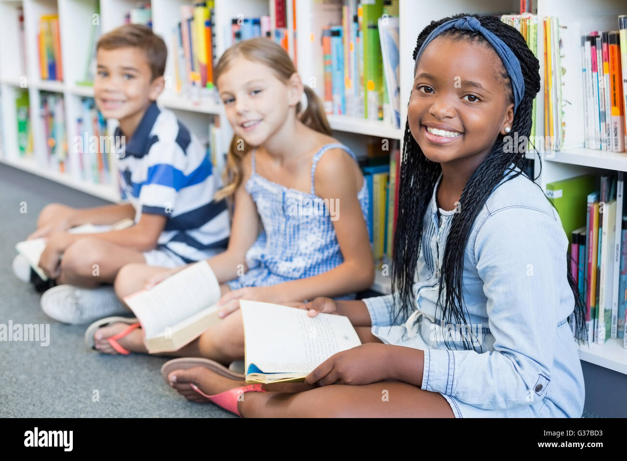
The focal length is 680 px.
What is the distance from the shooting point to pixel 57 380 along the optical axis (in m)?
1.34

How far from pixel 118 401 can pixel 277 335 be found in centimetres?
41

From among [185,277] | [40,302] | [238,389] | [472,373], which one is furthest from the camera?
[40,302]

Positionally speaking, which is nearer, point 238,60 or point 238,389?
point 238,389

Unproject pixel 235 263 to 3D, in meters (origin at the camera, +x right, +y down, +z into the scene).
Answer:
(-0.17, 0.07, 1.47)

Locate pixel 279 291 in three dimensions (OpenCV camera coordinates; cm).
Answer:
(-6, 12, 127)

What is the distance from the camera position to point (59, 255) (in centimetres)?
160

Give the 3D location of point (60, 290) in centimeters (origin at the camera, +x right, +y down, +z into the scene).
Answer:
(-60, 14, 161)

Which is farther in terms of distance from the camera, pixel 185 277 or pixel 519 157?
pixel 185 277

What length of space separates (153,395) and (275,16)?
894 mm

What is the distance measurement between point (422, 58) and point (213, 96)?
3.17 ft

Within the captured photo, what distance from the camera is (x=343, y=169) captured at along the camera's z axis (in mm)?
1329

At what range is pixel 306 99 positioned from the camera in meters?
1.48

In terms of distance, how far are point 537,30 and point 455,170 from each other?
27cm

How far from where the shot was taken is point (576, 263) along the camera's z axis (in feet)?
3.74

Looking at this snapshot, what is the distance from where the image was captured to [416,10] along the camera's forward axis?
49.6 inches

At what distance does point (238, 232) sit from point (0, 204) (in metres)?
1.64

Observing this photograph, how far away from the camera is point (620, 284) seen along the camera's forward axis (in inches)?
43.9

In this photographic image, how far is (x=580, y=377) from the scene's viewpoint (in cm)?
96

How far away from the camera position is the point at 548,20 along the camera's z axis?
1.04 meters

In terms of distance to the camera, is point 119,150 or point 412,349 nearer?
point 412,349

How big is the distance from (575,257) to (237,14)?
3.44 ft

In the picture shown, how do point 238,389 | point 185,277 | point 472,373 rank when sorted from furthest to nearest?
point 185,277 → point 238,389 → point 472,373
